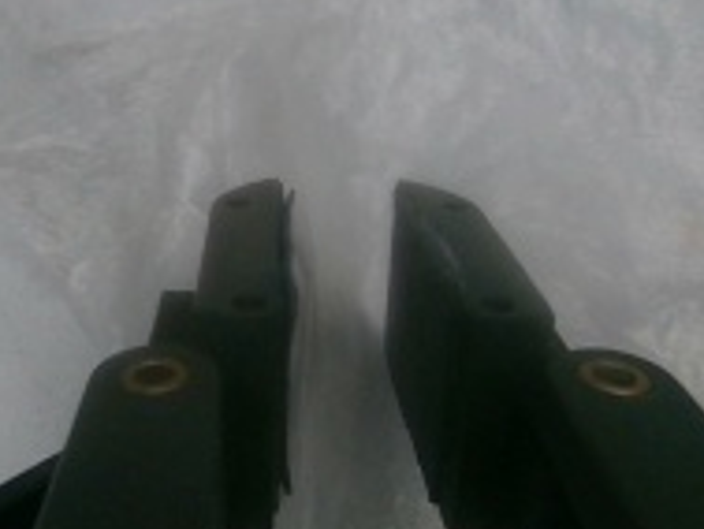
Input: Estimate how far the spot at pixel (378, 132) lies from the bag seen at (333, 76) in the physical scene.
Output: 1.3 centimetres
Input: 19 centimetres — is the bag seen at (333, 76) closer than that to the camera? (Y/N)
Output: Y
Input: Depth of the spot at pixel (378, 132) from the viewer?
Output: 11.2 centimetres
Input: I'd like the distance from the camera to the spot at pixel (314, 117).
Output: 11.4 centimetres
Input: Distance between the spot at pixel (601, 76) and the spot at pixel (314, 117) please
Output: 4.1 centimetres
